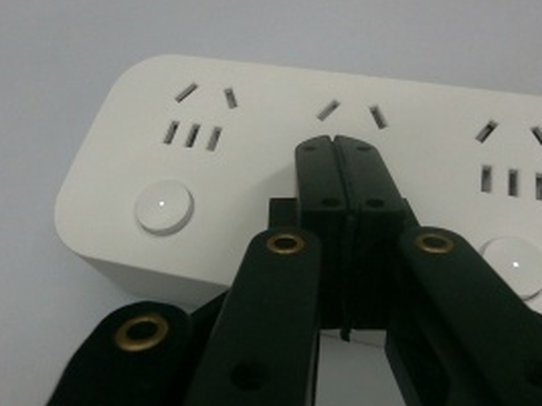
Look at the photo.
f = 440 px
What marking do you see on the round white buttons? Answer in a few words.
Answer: a small bright dot
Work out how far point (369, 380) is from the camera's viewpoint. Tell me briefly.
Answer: About 4.6 inches.
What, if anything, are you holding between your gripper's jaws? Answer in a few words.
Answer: nothing, the jaws are closed
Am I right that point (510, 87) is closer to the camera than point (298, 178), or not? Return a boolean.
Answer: False
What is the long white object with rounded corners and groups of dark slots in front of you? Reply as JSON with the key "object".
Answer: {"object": "power strip"}
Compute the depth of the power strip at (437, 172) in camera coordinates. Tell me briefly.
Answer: About 4.2 inches.
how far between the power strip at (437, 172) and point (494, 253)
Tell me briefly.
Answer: Just about 0.9 inches.
